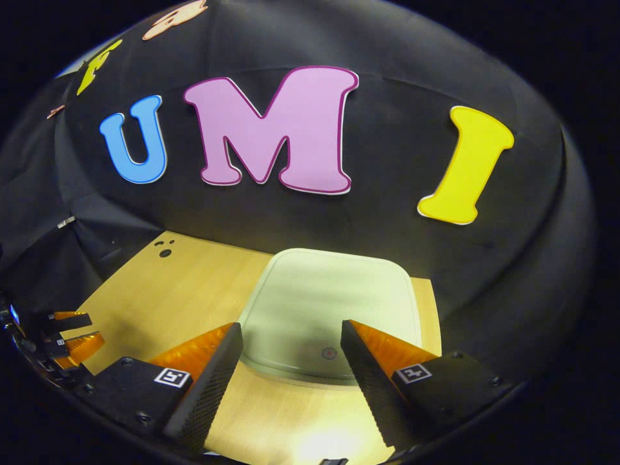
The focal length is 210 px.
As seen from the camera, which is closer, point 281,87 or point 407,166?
point 281,87

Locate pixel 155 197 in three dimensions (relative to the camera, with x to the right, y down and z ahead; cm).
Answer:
(-51.5, -14.1, 55.2)

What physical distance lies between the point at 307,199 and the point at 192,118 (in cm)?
33.3

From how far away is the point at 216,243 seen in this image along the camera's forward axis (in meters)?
0.749

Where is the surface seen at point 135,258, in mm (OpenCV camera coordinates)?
(-718, 114, 631)

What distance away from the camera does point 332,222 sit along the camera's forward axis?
0.483m

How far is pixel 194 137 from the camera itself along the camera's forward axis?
36.6 centimetres

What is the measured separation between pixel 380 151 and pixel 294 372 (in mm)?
384

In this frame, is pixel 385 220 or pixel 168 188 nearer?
pixel 385 220

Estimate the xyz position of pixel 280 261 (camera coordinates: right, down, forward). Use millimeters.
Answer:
(-41, 46, 291)

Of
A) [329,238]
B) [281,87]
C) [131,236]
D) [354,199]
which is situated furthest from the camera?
[131,236]

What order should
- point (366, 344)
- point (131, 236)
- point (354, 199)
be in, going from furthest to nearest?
point (131, 236)
point (354, 199)
point (366, 344)

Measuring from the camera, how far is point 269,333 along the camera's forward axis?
18.5 centimetres

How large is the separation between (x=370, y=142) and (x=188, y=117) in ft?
1.237

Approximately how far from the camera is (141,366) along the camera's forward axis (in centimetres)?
5.0

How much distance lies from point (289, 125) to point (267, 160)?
9.6cm

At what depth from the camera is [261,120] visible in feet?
1.071

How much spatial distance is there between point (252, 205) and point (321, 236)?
0.644 ft

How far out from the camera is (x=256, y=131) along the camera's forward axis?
1.131ft

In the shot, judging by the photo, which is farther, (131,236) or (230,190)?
(131,236)

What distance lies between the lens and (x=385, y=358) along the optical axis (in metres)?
0.088

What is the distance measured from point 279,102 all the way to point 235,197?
0.946 feet

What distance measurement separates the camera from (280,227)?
0.546 meters
